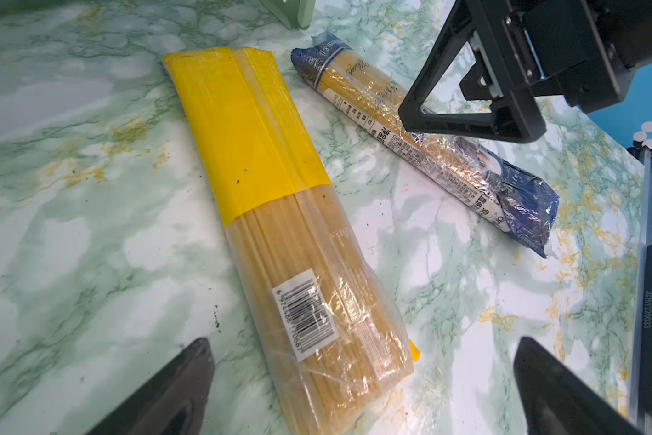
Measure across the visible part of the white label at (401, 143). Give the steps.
Actual size ≈ 19.6 cm
Edge pixels: (325, 89), (504, 217)
Apparent size = √((504 - 325)² + (217 - 89)²) = 220 px
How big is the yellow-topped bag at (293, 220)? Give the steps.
Actual size ≈ 25.2 cm
Edge pixels: (235, 48), (359, 415)
Apparent size = √((359 - 235)² + (415 - 48)²) = 387 px
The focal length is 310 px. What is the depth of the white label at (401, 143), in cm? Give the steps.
Depth = focal length × actual size / apparent size = 310 × 19.6 / 220 = 27.6 cm
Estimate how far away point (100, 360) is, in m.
0.15
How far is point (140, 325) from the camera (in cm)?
16.7
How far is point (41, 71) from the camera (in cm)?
21.4
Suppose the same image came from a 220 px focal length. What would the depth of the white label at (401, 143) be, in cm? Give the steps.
Depth = focal length × actual size / apparent size = 220 × 19.6 / 220 = 19.6 cm
